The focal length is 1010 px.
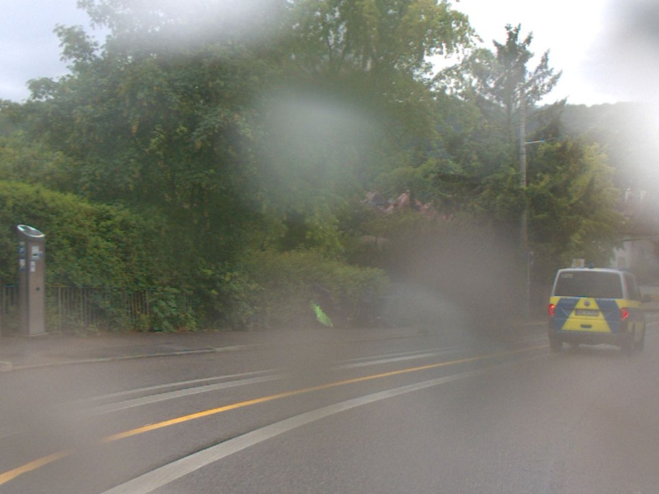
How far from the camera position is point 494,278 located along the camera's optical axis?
54.0 metres

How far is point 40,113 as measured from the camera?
23.0m

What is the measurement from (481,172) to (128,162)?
3301cm

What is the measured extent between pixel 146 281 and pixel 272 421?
37.8 feet

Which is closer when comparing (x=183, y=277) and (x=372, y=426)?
(x=372, y=426)

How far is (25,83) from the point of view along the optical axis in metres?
23.2

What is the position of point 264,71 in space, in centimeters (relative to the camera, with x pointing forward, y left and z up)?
(2164, 139, 359)

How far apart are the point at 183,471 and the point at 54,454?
3.43 ft

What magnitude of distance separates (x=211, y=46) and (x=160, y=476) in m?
15.2

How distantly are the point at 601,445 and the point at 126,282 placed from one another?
1231 centimetres

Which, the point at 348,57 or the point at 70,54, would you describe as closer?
the point at 70,54

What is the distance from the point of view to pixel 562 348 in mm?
23727

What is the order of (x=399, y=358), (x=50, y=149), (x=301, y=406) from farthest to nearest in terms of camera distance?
(x=50, y=149)
(x=399, y=358)
(x=301, y=406)

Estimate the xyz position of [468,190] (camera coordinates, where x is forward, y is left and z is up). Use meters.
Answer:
(53.24, -7.15, 2.79)

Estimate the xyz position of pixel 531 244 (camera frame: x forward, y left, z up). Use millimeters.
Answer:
(50723, -9850, 137)

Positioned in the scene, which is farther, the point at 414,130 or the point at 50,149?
the point at 414,130

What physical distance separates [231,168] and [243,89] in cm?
182

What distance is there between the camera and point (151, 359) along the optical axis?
51.2 feet

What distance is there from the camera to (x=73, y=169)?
69.9 feet

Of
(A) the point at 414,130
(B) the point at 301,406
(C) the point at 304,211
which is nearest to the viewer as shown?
(B) the point at 301,406

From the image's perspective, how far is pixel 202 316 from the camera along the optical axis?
22.7 meters

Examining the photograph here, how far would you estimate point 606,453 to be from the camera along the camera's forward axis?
9.07 meters

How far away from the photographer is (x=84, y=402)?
10.4 metres
